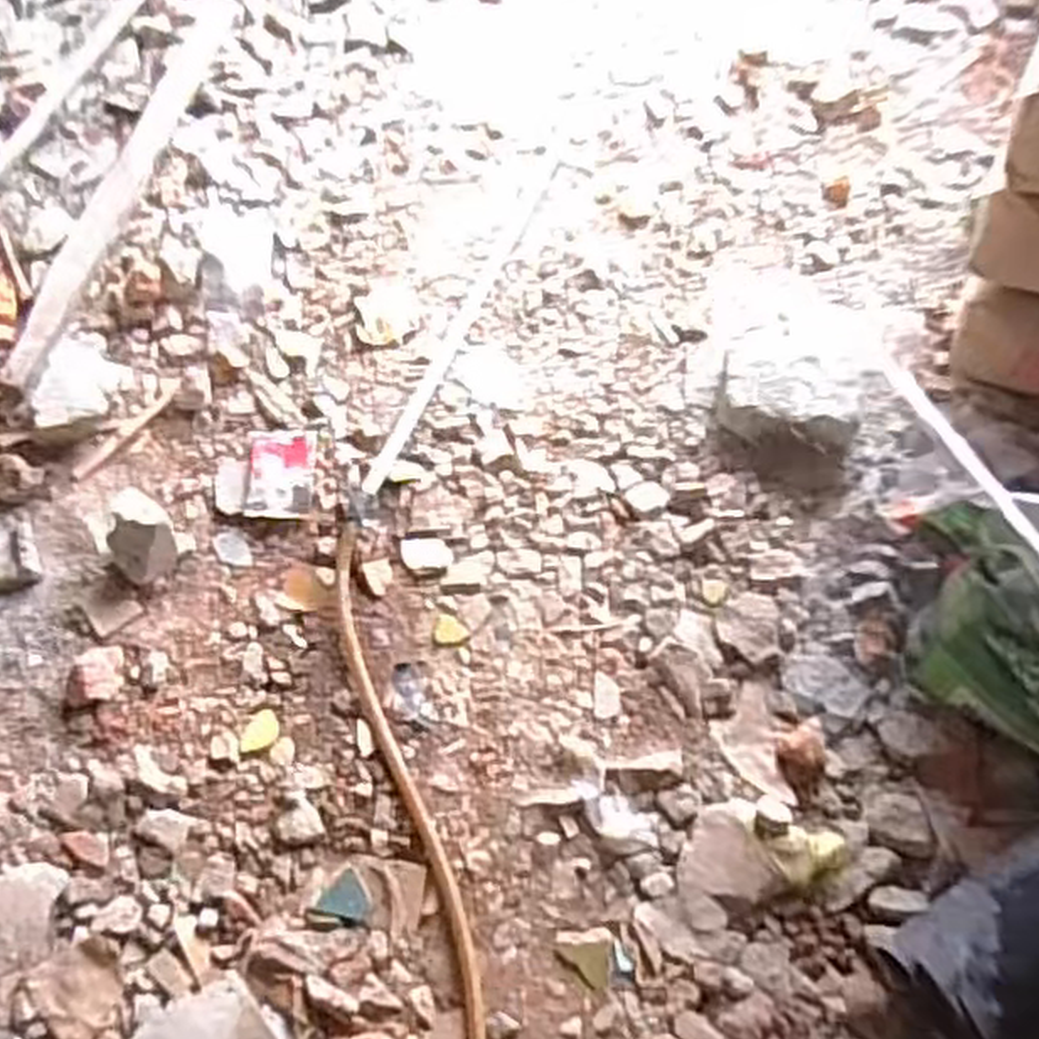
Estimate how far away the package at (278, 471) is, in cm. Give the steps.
Endpoints: (278, 431), (278, 521)
Real size ≈ 13.9 cm
Size in the image = 521 - 431 = 90 px
Focal length ≈ 1030 px
Depth = focal length × real size / size in the image = 1030 × 13.9 / 90 = 159.1 cm
